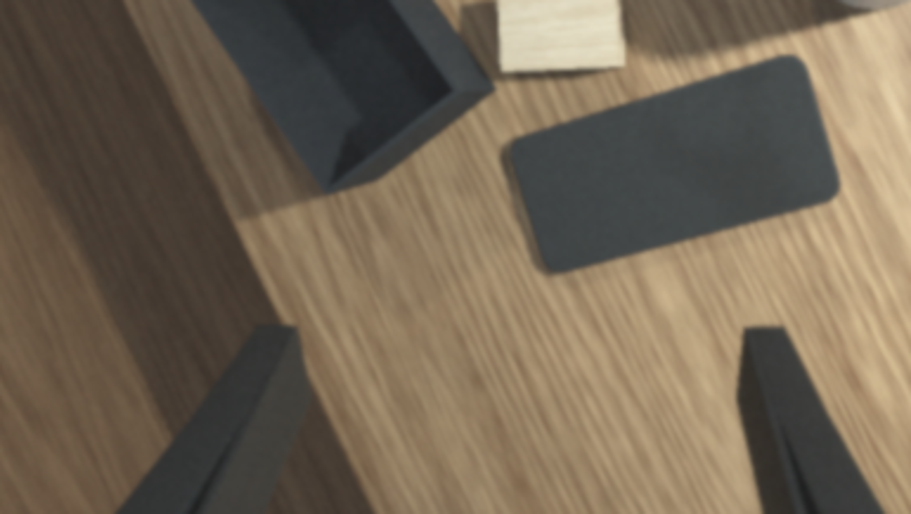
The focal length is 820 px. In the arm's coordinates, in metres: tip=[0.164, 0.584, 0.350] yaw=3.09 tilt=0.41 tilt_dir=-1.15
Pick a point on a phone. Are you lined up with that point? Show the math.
Phone: pixel (677, 164)
Spot straight below the gripper: (670, 167)
Gap right in the image ≈ 0.004 m
Gap up in the image ≈ 0.001 m
Image right, in the arm's axes = (cos(yaw), sin(yaw)) = (cos(3.09), sin(3.09)) = (-0.999, 0.052)
Image up, in the arm's axes = (-sin(yaw), cos(yaw)) = (-0.052, -0.999)
Move = gap right × image right + gap up × image up = 0.004 × (-0.999, 0.052) + 0.001 × (-0.052, -0.999) = (-0.004, -0.001) m
Target = tip + move = (0.164, 0.584) + (-0.004, -0.001) = (0.160, 0.583) m
Distance to move = √((-0.004)² + (-0.001)²) = 0.004 m
Lined up (within 0.02 m)? 0.004 < 0.02, so yes
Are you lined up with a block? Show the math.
Block: pixel (561, 29)
Spot straight below the gripper: (670, 167)
Gap right in the image ≈ -0.052 m
Gap up in the image ≈ 0.067 m
Image right, in the arm's axes = (cos(yaw), sin(yaw)) = (cos(3.09), sin(3.09)) = (-0.999, 0.052)
Image up, in the arm's axes = (-sin(yaw), cos(yaw)) = (-0.052, -0.999)
Move = gap right × image right + gap up × image up = -0.052 × (-0.999, 0.052) + 0.067 × (-0.052, -0.999) = (0.048, -0.070) m
Target = tip + move = (0.164, 0.584) + (0.048, -0.070) = (0.212, 0.514) m
Distance to move = √(0.048² + (-0.070)²) = 0.085 m
Lined up (within 0.02 m)? 0.085 ≥ 0.02, so no
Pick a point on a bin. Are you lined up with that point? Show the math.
Bin: pixel (330, 24)
Spot straight below the gripper: (670, 167)
Gap right in the image ≈ -0.186 m
Gap up in the image ≈ 0.074 m
Image right, in the arm's axes = (cos(yaw), sin(yaw)) = (cos(3.09), sin(3.09)) = (-0.999, 0.052)
Image up, in the arm's axes = (-sin(yaw), cos(yaw)) = (-0.052, -0.999)
Move = gap right × image right + gap up × image up = -0.186 × (-0.999, 0.052) + 0.074 × (-0.052, -0.999) = (0.182, -0.084) m
Target = tip + move = (0.164, 0.584) + (0.182, -0.084) = (0.346, 0.500) m
Distance to move = √(0.182² + (-0.084)²) = 0.200 m
Lined up (within 0.02 m)? 0.200 ≥ 0.02, so no
